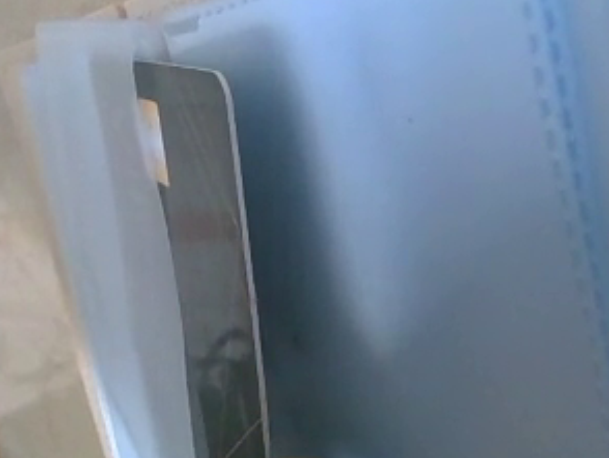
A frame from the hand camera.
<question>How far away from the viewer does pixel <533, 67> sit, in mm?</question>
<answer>63mm</answer>
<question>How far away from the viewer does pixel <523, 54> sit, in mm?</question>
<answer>63mm</answer>
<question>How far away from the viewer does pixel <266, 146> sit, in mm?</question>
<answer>99mm</answer>
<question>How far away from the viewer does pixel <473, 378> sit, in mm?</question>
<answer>81mm</answer>
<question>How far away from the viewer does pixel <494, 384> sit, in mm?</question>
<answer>79mm</answer>
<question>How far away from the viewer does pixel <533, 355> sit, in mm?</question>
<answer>74mm</answer>
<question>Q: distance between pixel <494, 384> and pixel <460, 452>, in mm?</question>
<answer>12mm</answer>
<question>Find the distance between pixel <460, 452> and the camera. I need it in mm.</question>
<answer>87mm</answer>
